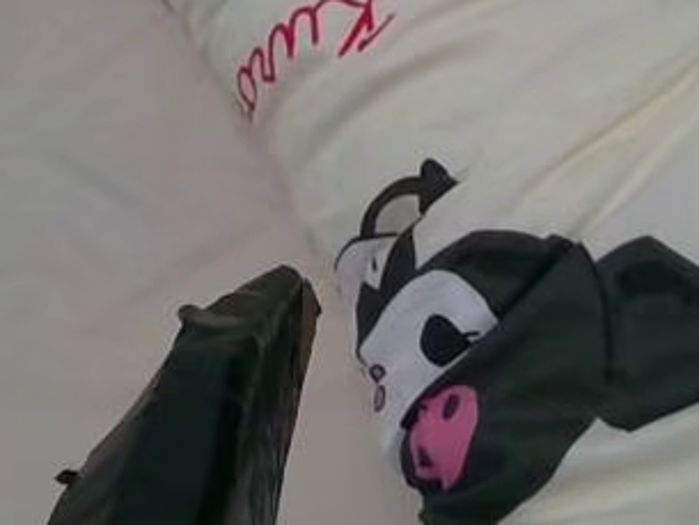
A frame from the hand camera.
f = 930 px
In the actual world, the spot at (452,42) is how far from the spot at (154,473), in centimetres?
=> ~30.9 cm
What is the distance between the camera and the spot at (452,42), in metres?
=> ~0.359 m
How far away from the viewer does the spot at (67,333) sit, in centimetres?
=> ~41.7 cm
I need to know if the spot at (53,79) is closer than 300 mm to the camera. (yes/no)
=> no
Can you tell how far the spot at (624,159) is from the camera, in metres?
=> ~0.308 m
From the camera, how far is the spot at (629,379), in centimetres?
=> ~26.8 cm
